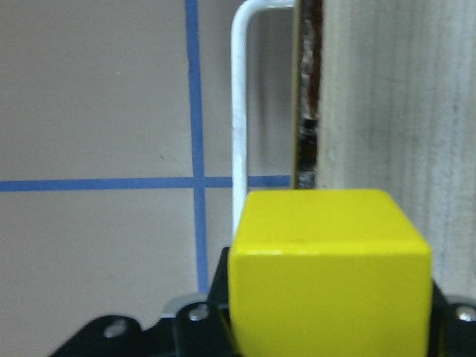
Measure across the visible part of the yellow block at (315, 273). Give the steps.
True size ~ 5.1 cm
Edges: (229, 273), (430, 273)
Size in pixels = 430 - 229 = 201 px
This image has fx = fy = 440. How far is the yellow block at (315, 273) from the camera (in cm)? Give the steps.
Distance from the camera = focal length * true size / size in pixels = 440 * 5.1 / 201 = 11.2 cm
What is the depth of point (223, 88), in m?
0.385
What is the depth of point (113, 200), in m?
0.406
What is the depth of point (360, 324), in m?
0.115
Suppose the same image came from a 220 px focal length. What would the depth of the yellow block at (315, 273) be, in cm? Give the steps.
Distance from the camera = focal length * true size / size in pixels = 220 * 5.1 / 201 = 5.6 cm
